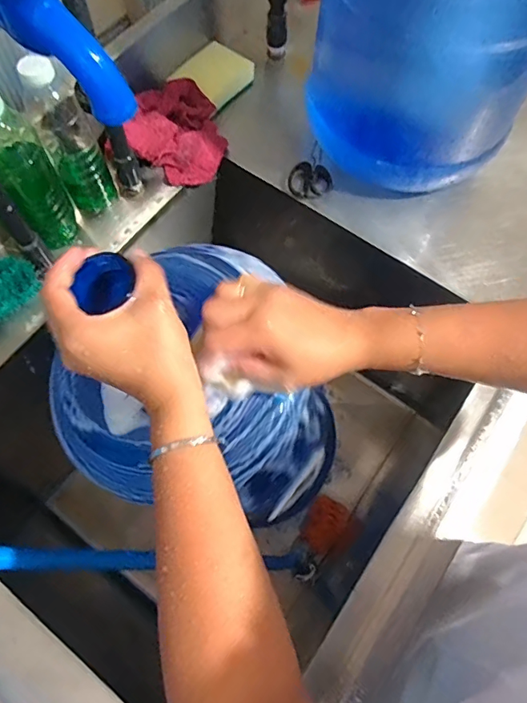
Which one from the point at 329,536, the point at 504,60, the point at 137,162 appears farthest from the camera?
the point at 329,536

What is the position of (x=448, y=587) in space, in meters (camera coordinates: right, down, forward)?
(0.195, 0.249, 0.505)

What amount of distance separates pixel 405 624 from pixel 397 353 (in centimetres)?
26.2

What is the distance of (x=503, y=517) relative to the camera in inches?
50.53

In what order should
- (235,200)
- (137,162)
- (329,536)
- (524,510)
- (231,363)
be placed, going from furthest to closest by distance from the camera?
1. (524,510)
2. (235,200)
3. (329,536)
4. (137,162)
5. (231,363)

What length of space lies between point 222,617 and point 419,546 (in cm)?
25.1

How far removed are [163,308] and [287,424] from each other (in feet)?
0.50

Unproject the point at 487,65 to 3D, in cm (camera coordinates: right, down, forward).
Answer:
(20.8, -26.6, 44.4)

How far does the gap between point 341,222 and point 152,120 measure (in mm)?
264

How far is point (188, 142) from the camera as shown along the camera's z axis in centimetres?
60.6

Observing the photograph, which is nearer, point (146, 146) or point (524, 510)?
point (146, 146)

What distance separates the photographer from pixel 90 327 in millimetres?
311

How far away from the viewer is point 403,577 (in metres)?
0.45

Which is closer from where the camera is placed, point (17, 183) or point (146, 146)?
point (17, 183)

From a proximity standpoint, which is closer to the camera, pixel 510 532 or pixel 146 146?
pixel 146 146

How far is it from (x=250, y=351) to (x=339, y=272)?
2.298ft

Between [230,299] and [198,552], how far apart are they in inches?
7.01

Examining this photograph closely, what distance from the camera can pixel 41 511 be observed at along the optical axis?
78.4 centimetres

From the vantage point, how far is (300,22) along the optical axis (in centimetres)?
74.2

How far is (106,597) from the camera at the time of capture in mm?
509

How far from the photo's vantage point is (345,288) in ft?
3.35

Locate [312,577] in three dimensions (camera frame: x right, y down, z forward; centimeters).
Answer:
(7.2, 33.2, 70.2)

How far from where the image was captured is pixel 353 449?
0.83m
